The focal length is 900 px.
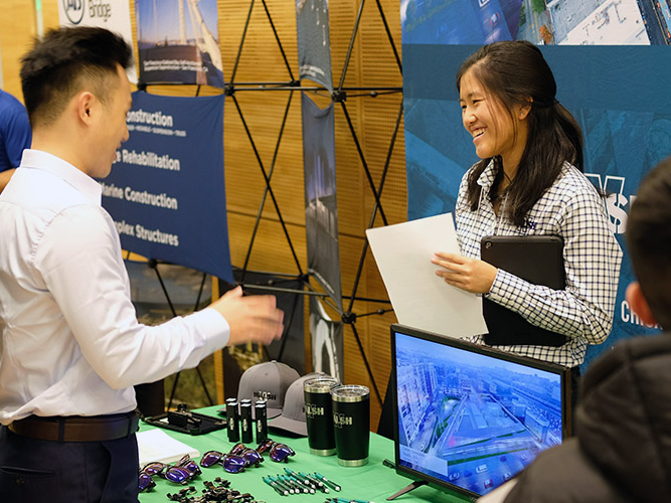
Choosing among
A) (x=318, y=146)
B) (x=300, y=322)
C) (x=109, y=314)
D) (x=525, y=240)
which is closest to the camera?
(x=109, y=314)

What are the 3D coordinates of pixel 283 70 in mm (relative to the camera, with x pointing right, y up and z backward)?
(-297, 1025, -5116)

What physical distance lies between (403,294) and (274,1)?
302cm

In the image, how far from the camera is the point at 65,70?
190cm

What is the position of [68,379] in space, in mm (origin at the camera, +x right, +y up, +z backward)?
(-548, -264, -1845)

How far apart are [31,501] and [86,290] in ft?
1.60

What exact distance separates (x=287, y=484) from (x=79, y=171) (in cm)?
89

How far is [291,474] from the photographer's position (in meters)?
2.24

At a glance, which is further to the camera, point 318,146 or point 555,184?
point 318,146

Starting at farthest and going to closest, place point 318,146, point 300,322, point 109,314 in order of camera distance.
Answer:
point 300,322 > point 318,146 > point 109,314

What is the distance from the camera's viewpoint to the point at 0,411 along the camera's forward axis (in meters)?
1.91

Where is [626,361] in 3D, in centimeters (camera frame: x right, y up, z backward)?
(26, -10, -83)

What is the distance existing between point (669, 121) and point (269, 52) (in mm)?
2821

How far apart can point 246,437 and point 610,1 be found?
5.91ft

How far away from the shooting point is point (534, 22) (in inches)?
127

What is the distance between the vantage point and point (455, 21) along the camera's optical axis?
3.53 m

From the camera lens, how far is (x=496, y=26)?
3371mm

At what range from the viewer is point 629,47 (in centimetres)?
294

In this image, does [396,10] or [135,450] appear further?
[396,10]

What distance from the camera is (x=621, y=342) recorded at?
87 centimetres

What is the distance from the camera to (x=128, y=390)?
1.94 meters

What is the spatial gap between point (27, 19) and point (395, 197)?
4704 mm

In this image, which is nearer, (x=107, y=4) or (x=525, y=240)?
(x=525, y=240)
